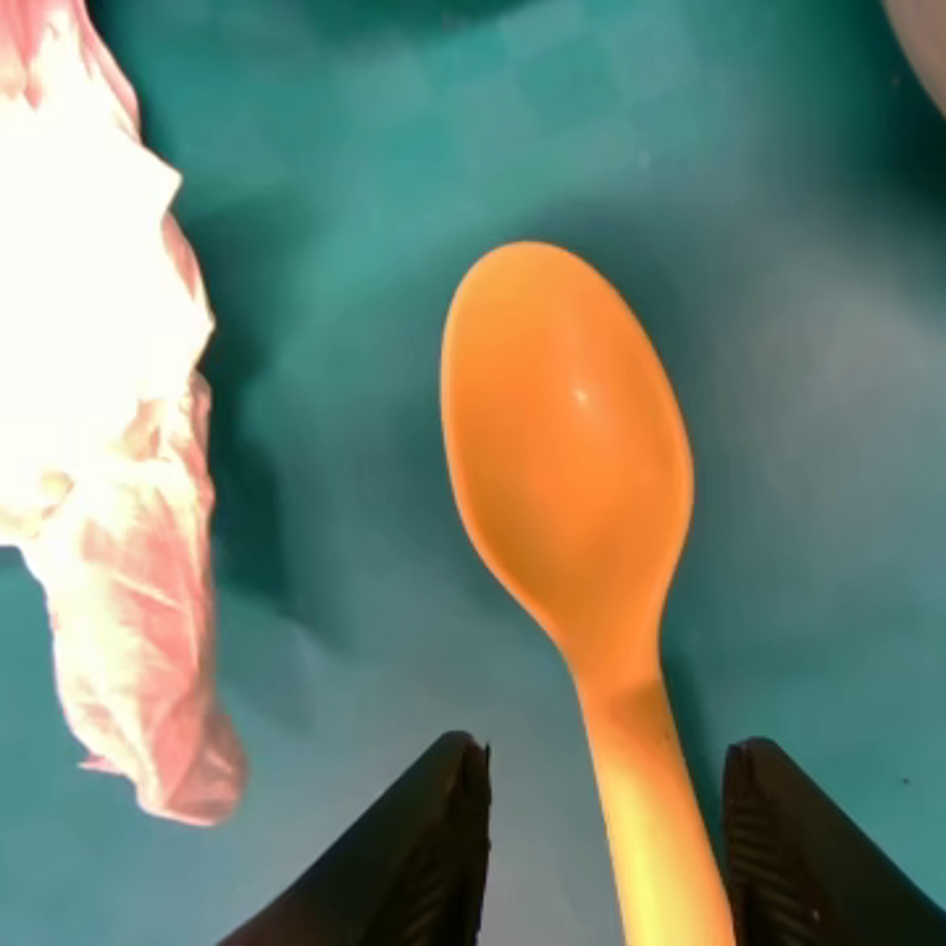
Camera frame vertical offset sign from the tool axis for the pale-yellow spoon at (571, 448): up
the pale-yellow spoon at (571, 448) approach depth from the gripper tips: 1.3 inches
